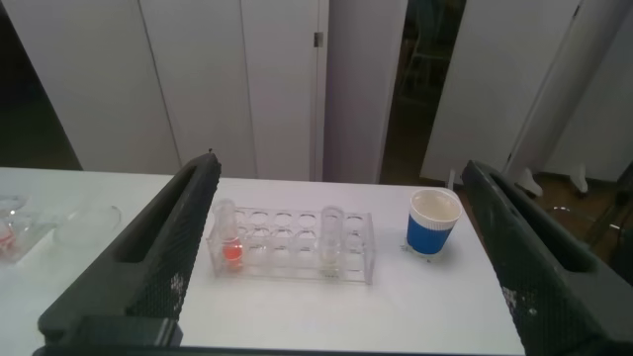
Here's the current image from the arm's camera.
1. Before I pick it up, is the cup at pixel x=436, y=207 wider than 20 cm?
no
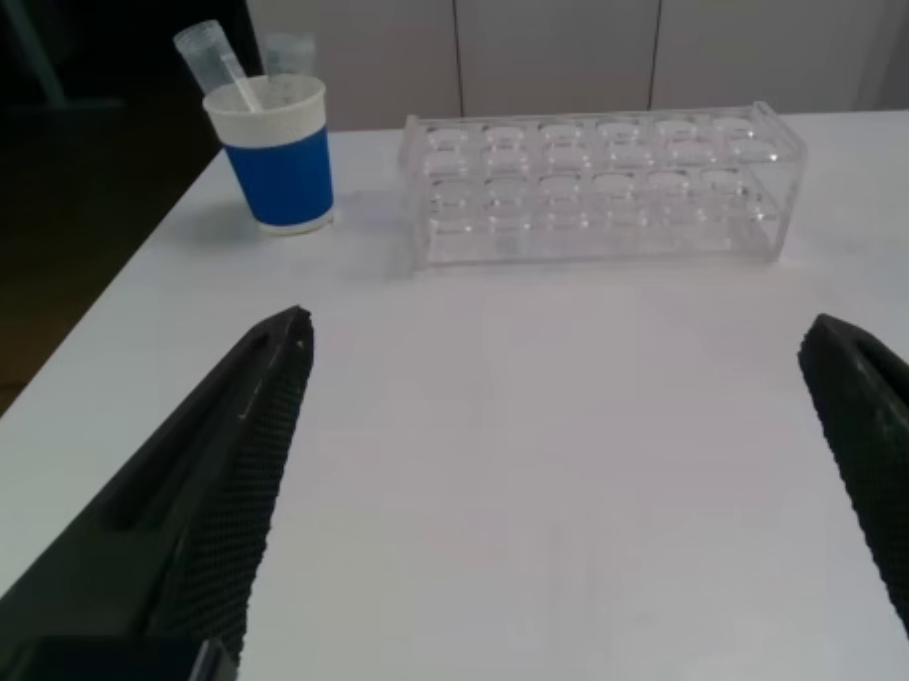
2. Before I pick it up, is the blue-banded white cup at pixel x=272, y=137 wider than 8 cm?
no
